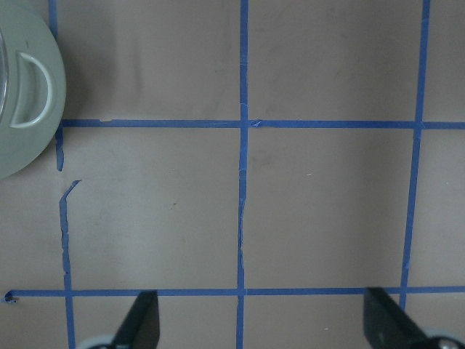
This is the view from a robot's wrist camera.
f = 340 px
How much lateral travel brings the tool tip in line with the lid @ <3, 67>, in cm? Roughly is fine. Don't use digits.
Left by twenty-two centimetres.
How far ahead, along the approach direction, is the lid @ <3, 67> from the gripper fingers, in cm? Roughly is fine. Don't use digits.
Sixteen centimetres.
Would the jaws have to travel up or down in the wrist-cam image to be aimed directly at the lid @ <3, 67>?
Up.
